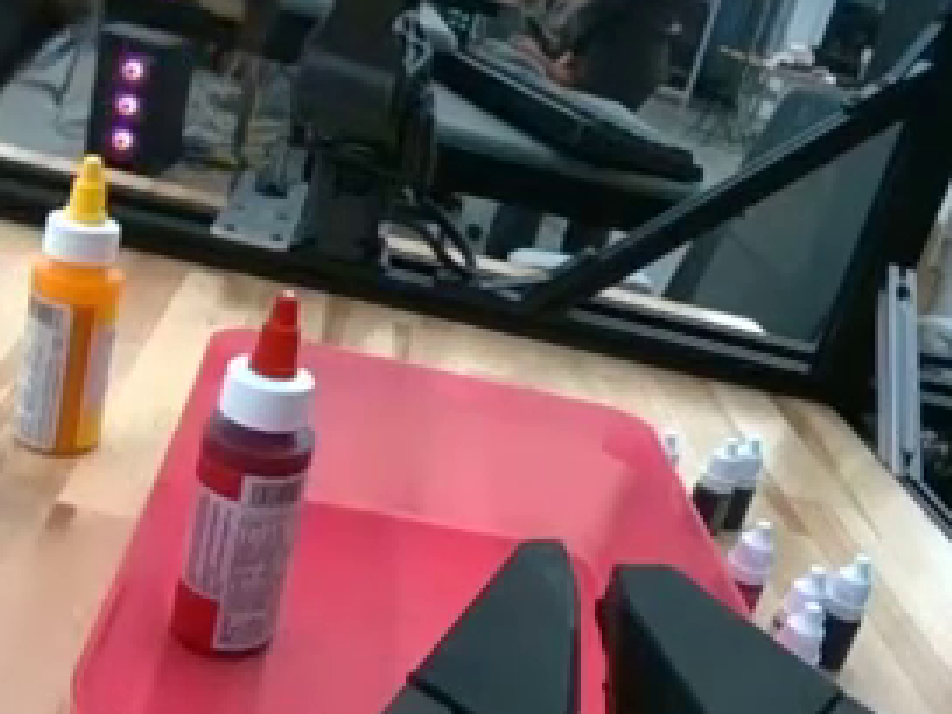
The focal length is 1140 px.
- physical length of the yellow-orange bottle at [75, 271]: 127 mm
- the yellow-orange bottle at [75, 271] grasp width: 34 mm
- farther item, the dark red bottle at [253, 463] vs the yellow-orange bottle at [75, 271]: The yellow-orange bottle
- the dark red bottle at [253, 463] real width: 35 mm
